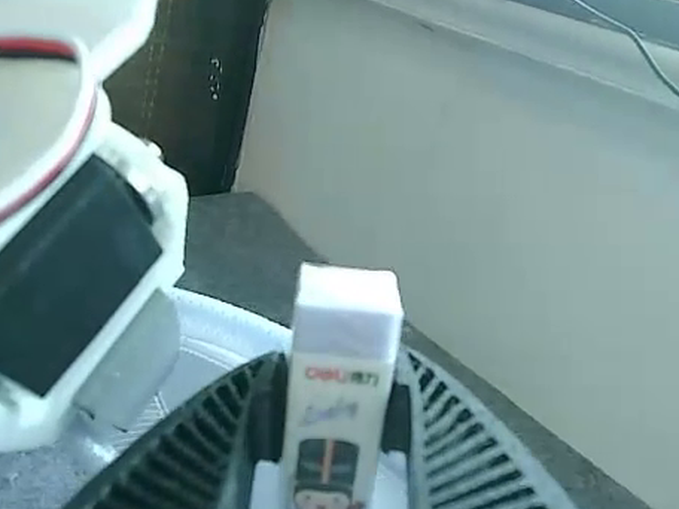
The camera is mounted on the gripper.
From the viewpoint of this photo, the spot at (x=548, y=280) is 469 millimetres away.
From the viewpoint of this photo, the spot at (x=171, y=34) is 646 millimetres away.
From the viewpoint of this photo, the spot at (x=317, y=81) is 619 millimetres away.
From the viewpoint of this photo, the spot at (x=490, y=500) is 88 millimetres away.
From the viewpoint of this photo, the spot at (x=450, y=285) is 533 millimetres away.
